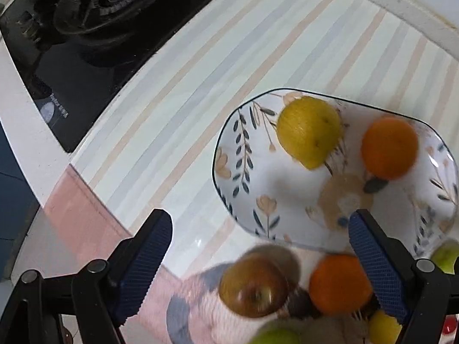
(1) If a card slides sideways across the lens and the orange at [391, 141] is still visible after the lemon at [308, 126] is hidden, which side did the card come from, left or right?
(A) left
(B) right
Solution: (A) left
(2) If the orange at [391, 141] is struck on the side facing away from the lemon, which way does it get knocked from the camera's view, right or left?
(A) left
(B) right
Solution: (A) left
